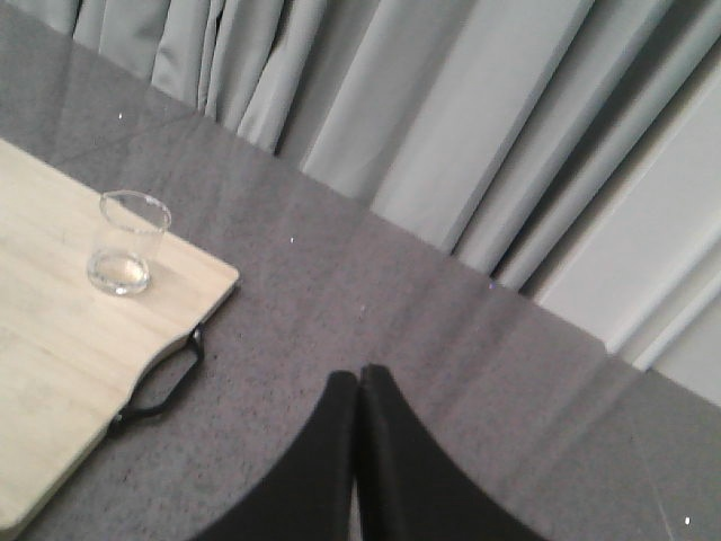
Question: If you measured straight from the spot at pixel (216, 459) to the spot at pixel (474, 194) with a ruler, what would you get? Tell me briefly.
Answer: The distance is about 20.2 inches.

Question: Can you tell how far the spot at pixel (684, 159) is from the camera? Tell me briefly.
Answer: Maybe 27.0 inches.

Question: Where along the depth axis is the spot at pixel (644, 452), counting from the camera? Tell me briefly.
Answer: The camera is 23.9 inches from the spot at pixel (644, 452).

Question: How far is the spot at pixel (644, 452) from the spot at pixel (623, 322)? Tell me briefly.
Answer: Just about 8.7 inches.

